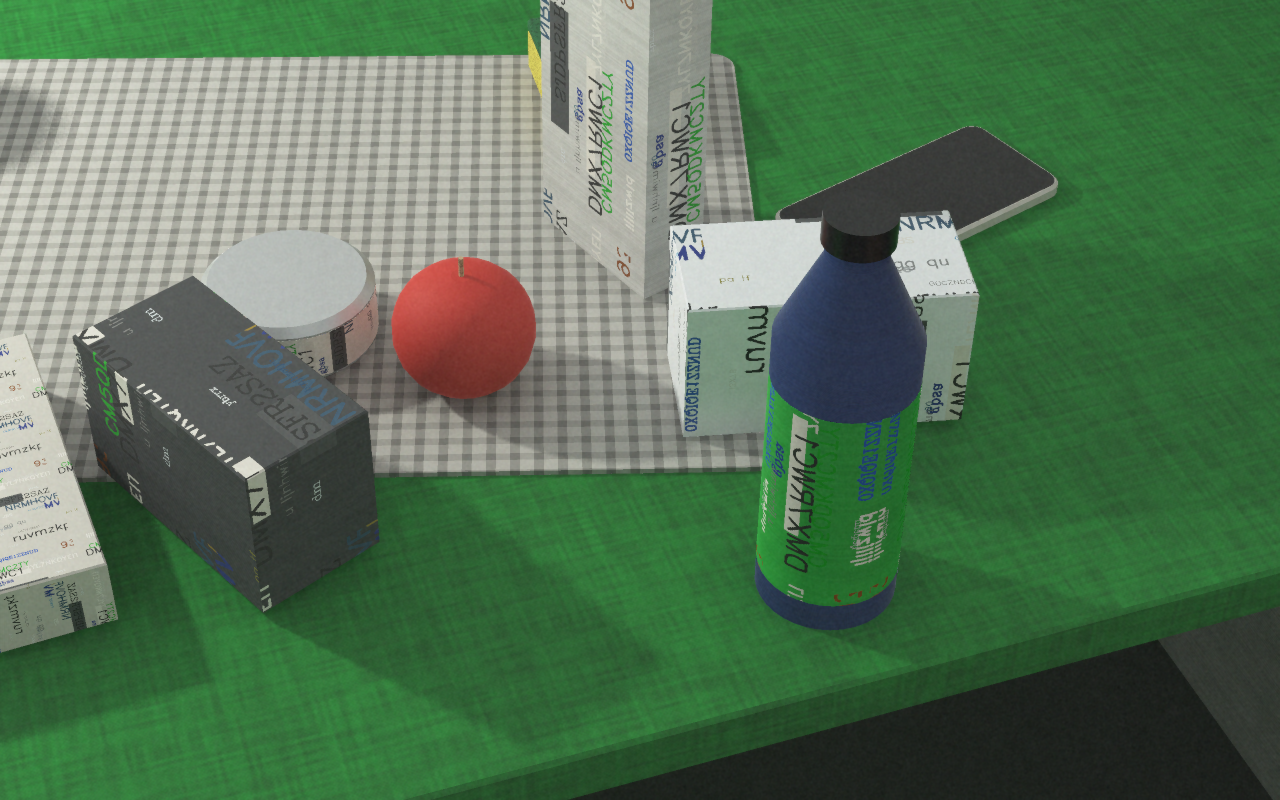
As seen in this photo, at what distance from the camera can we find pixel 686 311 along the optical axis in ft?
3.256

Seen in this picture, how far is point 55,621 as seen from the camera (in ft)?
3.052

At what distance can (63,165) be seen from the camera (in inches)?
47.12

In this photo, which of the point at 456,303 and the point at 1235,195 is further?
the point at 1235,195

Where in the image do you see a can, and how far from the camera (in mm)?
(302, 294), 1059 mm

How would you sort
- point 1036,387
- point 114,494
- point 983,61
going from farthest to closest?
point 983,61, point 1036,387, point 114,494

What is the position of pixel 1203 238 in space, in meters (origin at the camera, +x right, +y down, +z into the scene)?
(0.298, -0.085, 1.167)

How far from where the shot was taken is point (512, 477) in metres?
1.020

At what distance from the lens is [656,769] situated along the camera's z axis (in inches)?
36.15

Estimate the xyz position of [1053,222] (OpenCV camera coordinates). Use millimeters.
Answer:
(221, -95, 1176)

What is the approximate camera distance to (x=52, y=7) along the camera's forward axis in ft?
4.345

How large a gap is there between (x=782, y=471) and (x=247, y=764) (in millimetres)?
247

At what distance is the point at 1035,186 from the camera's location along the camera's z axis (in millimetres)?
1186

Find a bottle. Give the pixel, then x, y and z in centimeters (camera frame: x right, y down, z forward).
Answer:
[840, 424], at (7.9, 1.0, 87.2)

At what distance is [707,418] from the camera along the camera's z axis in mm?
1031

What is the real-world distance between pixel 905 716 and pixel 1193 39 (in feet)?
2.051

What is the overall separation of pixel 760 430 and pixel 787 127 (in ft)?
0.860

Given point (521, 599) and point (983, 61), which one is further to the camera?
point (983, 61)
